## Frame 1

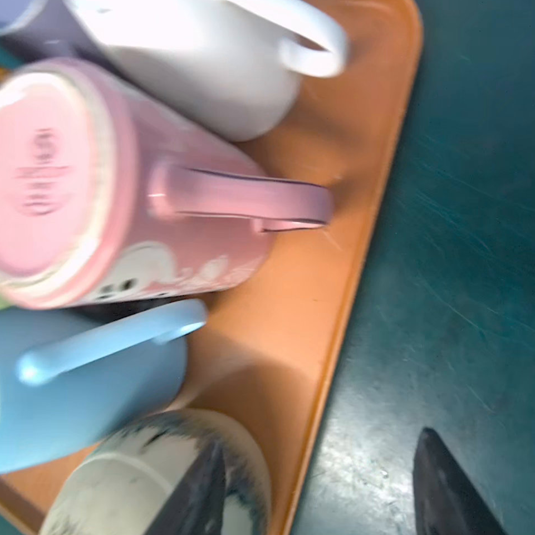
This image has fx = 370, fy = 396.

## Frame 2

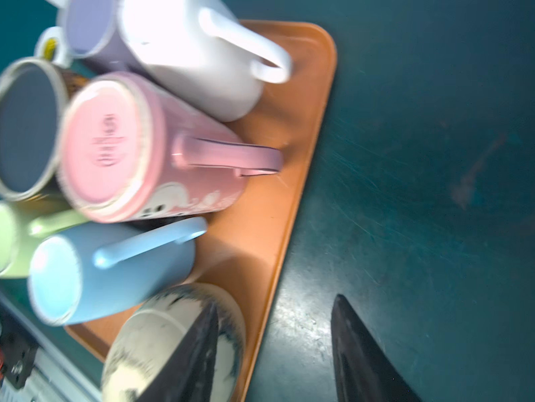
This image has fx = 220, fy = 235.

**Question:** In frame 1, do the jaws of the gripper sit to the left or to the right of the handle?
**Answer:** right

